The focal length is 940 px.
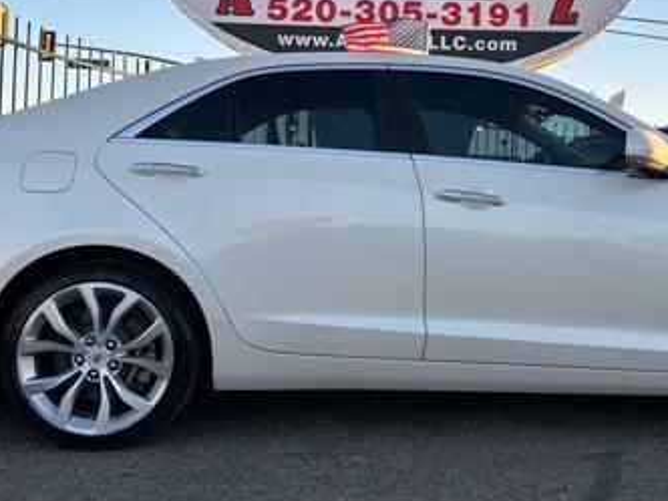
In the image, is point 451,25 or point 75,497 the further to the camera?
point 451,25

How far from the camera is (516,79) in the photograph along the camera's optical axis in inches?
154

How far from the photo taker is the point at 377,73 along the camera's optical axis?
13.0 feet

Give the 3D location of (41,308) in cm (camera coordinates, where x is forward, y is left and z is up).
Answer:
(376, 110, -21)

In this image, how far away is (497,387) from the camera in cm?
376

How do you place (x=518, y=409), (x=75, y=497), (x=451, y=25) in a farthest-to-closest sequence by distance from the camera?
1. (x=451, y=25)
2. (x=518, y=409)
3. (x=75, y=497)

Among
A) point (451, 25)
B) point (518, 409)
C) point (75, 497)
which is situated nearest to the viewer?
point (75, 497)

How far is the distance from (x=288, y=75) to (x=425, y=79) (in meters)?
0.57

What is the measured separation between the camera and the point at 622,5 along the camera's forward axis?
8.24m

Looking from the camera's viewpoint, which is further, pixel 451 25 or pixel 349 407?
pixel 451 25

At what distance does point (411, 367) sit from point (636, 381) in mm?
903

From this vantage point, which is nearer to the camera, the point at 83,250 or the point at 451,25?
the point at 83,250

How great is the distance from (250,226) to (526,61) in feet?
18.1

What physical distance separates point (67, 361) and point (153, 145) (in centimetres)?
89

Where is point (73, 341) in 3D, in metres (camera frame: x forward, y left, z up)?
(3.77, 0.98, -0.34)

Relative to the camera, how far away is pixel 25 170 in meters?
3.82

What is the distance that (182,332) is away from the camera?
12.3 ft

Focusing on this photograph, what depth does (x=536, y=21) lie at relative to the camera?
27.7ft

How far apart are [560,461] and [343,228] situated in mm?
1224

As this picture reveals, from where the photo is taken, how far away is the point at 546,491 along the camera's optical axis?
3.31 metres

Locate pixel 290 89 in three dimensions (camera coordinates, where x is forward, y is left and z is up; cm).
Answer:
(395, 18, 67)

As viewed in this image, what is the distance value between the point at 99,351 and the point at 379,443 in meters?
1.15

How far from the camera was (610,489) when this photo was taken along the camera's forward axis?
131 inches
